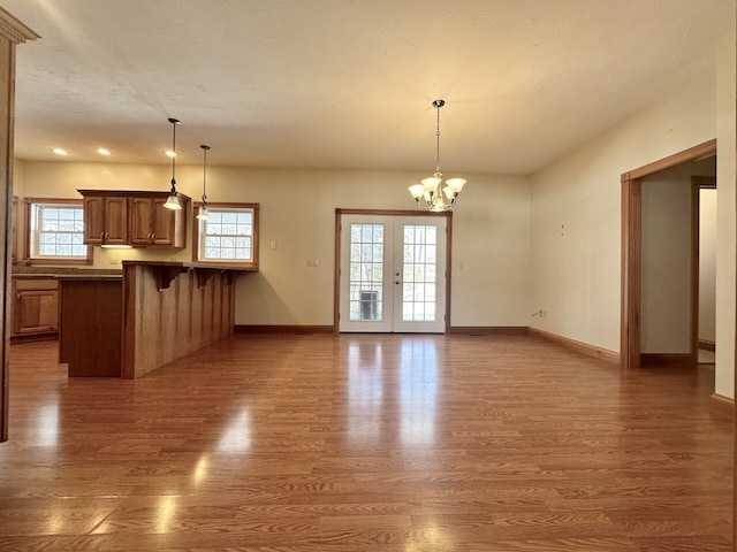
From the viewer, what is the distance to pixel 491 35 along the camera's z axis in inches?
95.6

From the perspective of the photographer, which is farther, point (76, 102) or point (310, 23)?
point (76, 102)

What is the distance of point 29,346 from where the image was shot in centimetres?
439

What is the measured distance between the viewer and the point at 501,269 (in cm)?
591

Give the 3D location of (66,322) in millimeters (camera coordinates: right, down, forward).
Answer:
(-2728, 421, 3115)

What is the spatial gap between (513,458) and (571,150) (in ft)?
14.5

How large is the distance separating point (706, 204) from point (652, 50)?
334 centimetres

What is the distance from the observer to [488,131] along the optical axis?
4121 millimetres

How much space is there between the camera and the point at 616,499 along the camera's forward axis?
1.43 meters

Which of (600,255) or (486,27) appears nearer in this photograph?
(486,27)

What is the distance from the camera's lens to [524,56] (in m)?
2.67

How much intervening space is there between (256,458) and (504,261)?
5225mm

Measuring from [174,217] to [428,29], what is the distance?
180 inches

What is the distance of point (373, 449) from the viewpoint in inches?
72.1

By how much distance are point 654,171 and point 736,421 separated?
10.9 ft

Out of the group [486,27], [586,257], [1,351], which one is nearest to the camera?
[1,351]

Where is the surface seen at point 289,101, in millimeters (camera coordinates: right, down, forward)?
(-794, -1757, 3477)

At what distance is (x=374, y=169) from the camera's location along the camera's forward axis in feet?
18.9

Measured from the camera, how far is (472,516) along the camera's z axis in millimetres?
1325

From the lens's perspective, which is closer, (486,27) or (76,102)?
(486,27)

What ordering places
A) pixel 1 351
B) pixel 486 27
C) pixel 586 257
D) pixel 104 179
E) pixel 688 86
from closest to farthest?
pixel 1 351
pixel 486 27
pixel 688 86
pixel 586 257
pixel 104 179

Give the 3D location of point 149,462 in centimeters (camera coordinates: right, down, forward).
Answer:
(-106, 90, 166)

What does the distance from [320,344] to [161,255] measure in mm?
3175
